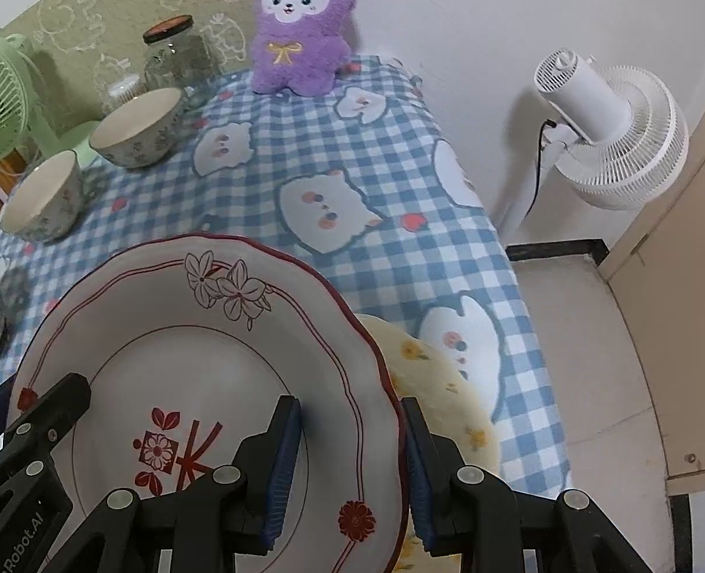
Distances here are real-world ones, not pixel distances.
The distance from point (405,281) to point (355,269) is 4 cm.
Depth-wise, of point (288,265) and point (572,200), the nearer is point (288,265).
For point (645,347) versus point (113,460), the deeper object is point (645,347).
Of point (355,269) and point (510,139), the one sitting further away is point (510,139).
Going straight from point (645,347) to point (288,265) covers 135 cm.
